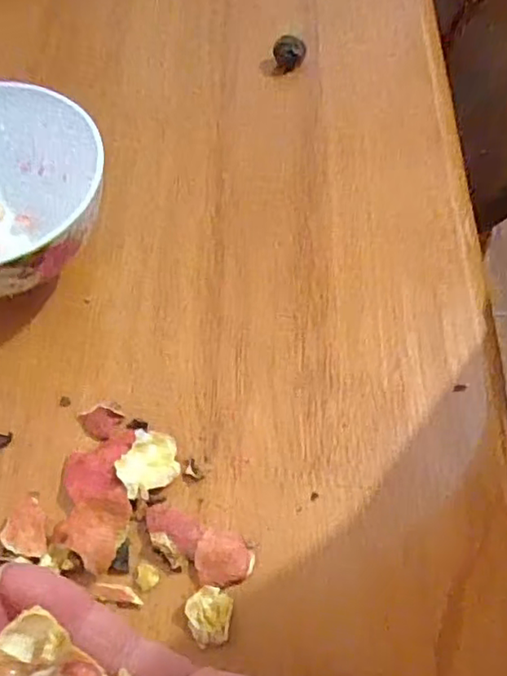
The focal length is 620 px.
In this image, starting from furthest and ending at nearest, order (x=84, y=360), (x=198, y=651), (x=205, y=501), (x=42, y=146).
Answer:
(x=42, y=146) > (x=84, y=360) > (x=205, y=501) > (x=198, y=651)

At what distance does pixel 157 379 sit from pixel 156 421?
19 mm

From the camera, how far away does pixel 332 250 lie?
286mm

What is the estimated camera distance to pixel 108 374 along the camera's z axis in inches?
9.57

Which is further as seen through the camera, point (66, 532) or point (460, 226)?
point (460, 226)

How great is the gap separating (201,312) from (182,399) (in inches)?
1.66

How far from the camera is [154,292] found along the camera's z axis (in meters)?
0.271

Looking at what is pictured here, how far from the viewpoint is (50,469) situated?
221 millimetres

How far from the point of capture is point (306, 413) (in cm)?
24.3

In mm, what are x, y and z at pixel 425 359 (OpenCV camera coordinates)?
(65, 11, 258)

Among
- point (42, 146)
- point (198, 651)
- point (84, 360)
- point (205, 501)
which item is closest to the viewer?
point (198, 651)

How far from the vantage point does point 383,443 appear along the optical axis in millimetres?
238

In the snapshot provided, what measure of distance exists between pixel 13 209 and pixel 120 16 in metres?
0.279

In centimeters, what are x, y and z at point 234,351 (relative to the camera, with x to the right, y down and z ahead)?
(-0.9, 0.8, 25.7)

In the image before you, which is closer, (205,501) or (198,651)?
(198,651)

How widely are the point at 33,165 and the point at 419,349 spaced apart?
0.607ft

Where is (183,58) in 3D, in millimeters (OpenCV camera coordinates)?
(-62, -221, 534)

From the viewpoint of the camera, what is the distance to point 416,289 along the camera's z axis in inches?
10.97

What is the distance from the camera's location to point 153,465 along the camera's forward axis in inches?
8.55

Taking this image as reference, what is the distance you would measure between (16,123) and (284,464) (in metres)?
0.185

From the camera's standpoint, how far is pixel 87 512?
0.201 metres

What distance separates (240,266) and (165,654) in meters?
0.167

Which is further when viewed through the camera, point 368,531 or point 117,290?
point 117,290
